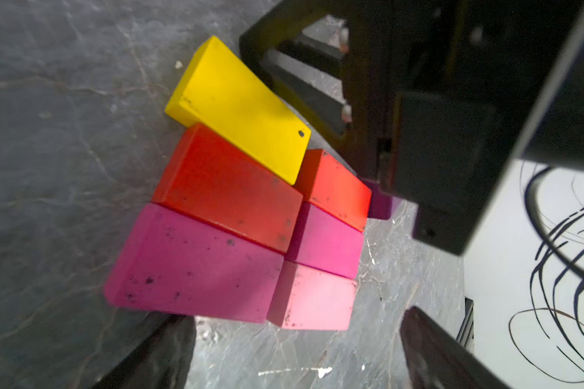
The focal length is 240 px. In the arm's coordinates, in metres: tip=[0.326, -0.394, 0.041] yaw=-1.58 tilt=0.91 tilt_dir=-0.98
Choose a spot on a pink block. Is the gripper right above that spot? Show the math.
Pink block: pixel (312, 298)
Going straight down, the gripper lands at: (268, 302)
Gap right in the picture: about 0.031 m
Gap up in the picture: about -0.009 m
Picture right, in the arm's axes = (cos(yaw), sin(yaw)) = (cos(-1.58), sin(-1.58)) = (-0.009, -1.000)
Picture up, in the arm's axes = (-sin(yaw), cos(yaw)) = (1.000, -0.009)
Move = gap right * picture right + gap up * picture up = 0.031 * (-0.009, -1.000) + (-0.009) * (1.000, -0.009) = (-0.009, -0.031) m
New position = tip + move = (0.326, -0.394) + (-0.009, -0.031) = (0.317, -0.425) m
Distance to move = sqrt((-0.009)^2 + (-0.031)^2) = 0.032 m
Lined up (within 0.02 m)? 0.032 >= 0.02, so no
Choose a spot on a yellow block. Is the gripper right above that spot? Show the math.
Yellow block: pixel (236, 107)
Going straight down, the gripper lands at: (268, 302)
Gap right in the picture: about -0.015 m
Gap up in the picture: about 0.077 m
Picture right, in the arm's axes = (cos(yaw), sin(yaw)) = (cos(-1.58), sin(-1.58)) = (-0.009, -1.000)
Picture up, in the arm's axes = (-sin(yaw), cos(yaw)) = (1.000, -0.009)
Move = gap right * picture right + gap up * picture up = -0.015 * (-0.009, -1.000) + 0.077 * (1.000, -0.009) = (0.077, 0.014) m
New position = tip + move = (0.326, -0.394) + (0.077, 0.014) = (0.403, -0.380) m
Distance to move = sqrt(0.077^2 + 0.014^2) = 0.078 m
Lined up (within 0.02 m)? 0.078 >= 0.02, so no
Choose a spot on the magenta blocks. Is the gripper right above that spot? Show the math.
Magenta blocks: pixel (194, 269)
Going straight down, the gripper lands at: (268, 302)
Gap right in the picture: about -0.032 m
Gap up in the picture: about 0.022 m
Picture right, in the arm's axes = (cos(yaw), sin(yaw)) = (cos(-1.58), sin(-1.58)) = (-0.009, -1.000)
Picture up, in the arm's axes = (-sin(yaw), cos(yaw)) = (1.000, -0.009)
Move = gap right * picture right + gap up * picture up = -0.032 * (-0.009, -1.000) + 0.022 * (1.000, -0.009) = (0.022, 0.032) m
New position = tip + move = (0.326, -0.394) + (0.022, 0.032) = (0.348, -0.362) m
Distance to move = sqrt(0.022^2 + 0.032^2) = 0.039 m
Lined up (within 0.02 m)? 0.039 >= 0.02, so no
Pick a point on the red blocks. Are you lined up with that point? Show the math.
Red blocks: pixel (225, 192)
Going straight down, the gripper lands at: (268, 302)
Gap right in the picture: about -0.020 m
Gap up in the picture: about 0.046 m
Picture right, in the arm's axes = (cos(yaw), sin(yaw)) = (cos(-1.58), sin(-1.58)) = (-0.009, -1.000)
Picture up, in the arm's axes = (-sin(yaw), cos(yaw)) = (1.000, -0.009)
Move = gap right * picture right + gap up * picture up = -0.020 * (-0.009, -1.000) + 0.046 * (1.000, -0.009) = (0.046, 0.020) m
New position = tip + move = (0.326, -0.394) + (0.046, 0.020) = (0.372, -0.374) m
Distance to move = sqrt(0.046^2 + 0.020^2) = 0.050 m
Lined up (within 0.02 m)? 0.050 >= 0.02, so no
